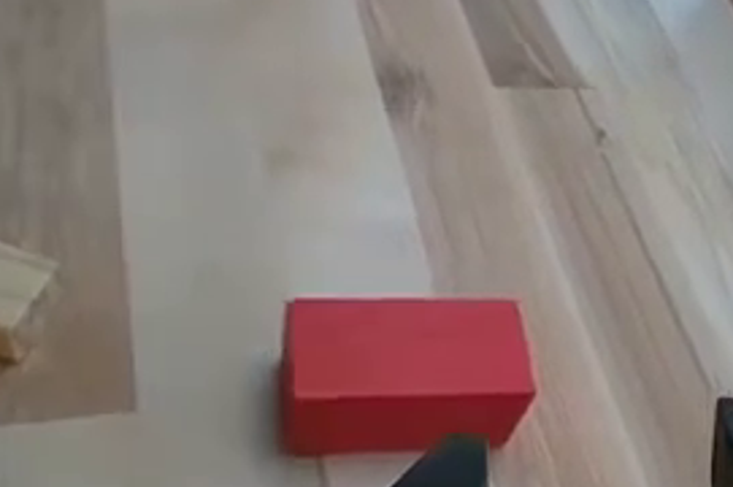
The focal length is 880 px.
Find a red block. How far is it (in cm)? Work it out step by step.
Pixel: (404, 369)
Edges: (282, 376), (531, 376)
Size in the image = 531 - 282 = 249 px
Physical size ~ 6.1 cm
Distance from the camera = focal length * physical size / size in the image = 880 * 6.1 / 249 = 21.6 cm
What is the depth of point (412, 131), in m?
0.301
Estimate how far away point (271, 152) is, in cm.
28.0
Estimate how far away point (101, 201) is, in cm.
25.4
